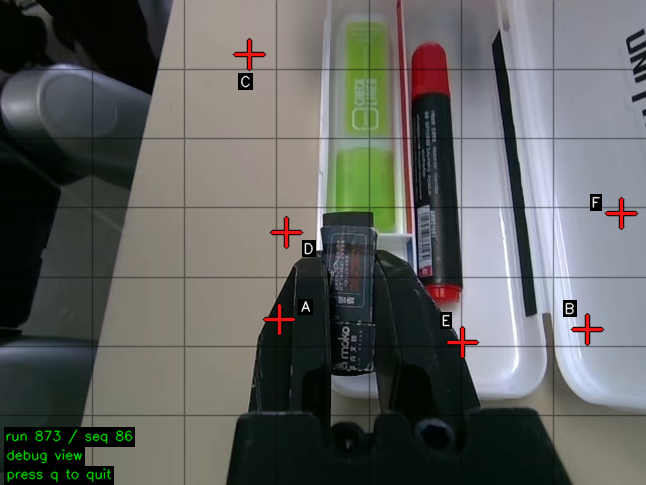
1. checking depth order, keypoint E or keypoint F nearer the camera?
keypoint F
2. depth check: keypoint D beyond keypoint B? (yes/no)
yes
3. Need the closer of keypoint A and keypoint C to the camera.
keypoint A
